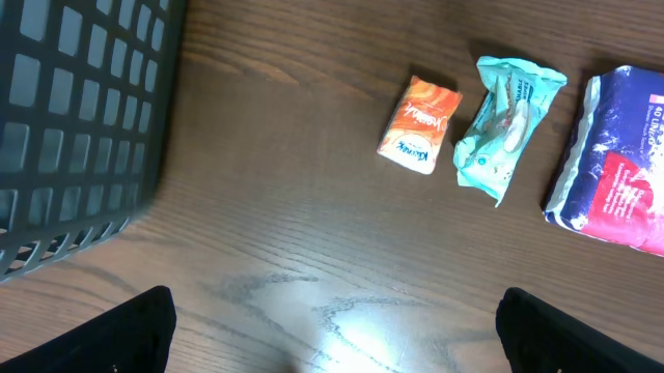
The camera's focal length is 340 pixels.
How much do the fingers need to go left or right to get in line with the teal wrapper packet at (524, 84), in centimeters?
right 15.4 centimeters
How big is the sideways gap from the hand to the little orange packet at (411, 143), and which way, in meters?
right 0.065 meters
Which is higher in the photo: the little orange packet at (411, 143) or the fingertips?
the little orange packet at (411, 143)
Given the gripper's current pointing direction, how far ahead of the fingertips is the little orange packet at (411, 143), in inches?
8.0 inches
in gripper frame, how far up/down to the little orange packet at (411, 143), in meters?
down 0.020 meters
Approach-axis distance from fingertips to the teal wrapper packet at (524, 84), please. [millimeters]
210 millimeters
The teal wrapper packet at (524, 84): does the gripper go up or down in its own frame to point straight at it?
up
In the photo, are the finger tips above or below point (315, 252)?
below
